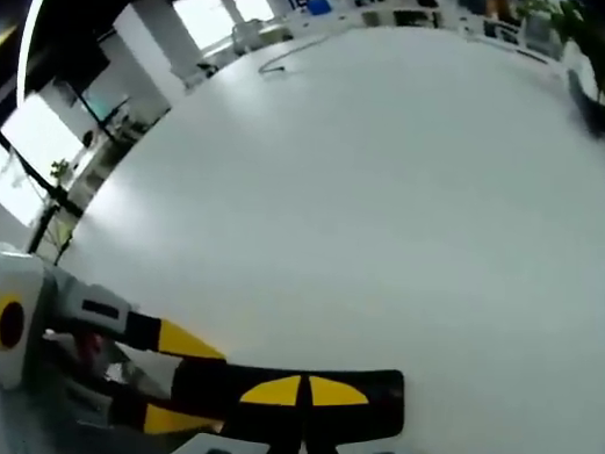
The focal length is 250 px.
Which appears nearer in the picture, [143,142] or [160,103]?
[143,142]

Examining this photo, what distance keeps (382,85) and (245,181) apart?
10.08 inches

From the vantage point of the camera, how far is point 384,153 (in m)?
0.219

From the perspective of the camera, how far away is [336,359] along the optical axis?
128 mm

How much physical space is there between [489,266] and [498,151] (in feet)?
0.451

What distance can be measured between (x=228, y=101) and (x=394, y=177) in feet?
1.493

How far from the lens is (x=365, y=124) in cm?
25.9

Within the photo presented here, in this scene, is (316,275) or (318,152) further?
(318,152)

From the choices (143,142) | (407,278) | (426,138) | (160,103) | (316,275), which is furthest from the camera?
(160,103)

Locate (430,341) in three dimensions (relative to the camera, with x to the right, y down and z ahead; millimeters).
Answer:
(74, 64, 116)

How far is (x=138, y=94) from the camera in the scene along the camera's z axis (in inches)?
128.32

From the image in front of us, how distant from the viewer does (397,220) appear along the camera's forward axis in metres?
0.172

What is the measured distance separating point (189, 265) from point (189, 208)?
8.6cm

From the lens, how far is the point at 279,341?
146 mm

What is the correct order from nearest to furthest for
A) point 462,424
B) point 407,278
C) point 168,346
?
point 462,424
point 168,346
point 407,278

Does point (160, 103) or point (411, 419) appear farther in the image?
point (160, 103)

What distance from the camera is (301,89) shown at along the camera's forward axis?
38.6cm

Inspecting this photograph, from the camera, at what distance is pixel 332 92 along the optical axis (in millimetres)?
342

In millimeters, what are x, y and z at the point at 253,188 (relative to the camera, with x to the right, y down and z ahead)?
(-50, -40, 248)

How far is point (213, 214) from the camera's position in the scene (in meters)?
0.247

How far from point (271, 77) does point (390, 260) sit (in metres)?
0.538

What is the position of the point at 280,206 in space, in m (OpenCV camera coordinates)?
(-0.020, -0.019, 0.219)

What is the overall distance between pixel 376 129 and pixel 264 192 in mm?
140
